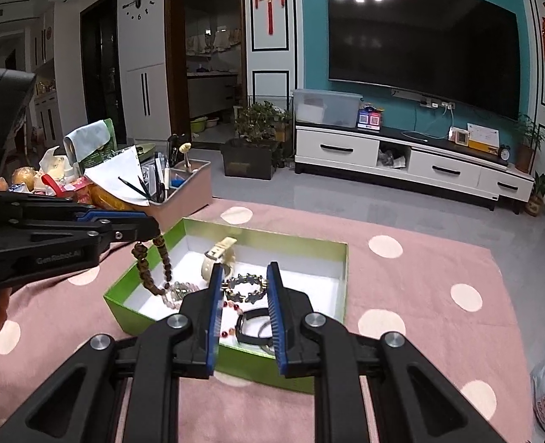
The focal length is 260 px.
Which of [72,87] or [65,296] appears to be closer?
[65,296]

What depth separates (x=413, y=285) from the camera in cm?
39.0

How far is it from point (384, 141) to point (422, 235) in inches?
51.41

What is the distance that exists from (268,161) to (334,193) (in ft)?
1.670

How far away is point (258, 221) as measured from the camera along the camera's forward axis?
1.835ft

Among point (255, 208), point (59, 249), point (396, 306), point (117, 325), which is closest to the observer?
point (59, 249)

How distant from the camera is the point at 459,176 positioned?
59.37 inches

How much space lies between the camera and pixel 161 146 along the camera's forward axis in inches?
105.64

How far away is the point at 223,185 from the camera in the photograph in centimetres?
179.9

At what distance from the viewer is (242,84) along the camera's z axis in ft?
6.661

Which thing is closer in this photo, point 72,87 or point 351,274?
point 351,274

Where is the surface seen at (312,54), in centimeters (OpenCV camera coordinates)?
(34.5, -129.5, 173.8)

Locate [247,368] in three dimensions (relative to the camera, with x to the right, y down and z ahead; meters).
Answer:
(-0.023, 0.155, 0.242)

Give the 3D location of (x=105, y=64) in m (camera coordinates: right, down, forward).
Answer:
(-2.399, -2.282, 2.738)

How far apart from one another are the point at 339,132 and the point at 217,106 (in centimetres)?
237.2

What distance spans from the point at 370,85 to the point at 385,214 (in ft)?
3.210

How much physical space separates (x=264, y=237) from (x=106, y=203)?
0.323 metres

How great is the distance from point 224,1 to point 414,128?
3.466 meters

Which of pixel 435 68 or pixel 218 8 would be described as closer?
pixel 435 68

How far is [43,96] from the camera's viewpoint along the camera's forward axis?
7.961 ft

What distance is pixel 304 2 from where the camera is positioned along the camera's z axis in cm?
150.7

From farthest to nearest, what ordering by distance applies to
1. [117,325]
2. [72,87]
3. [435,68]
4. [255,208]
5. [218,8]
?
[218,8]
[72,87]
[435,68]
[255,208]
[117,325]

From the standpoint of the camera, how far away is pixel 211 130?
10.800 ft
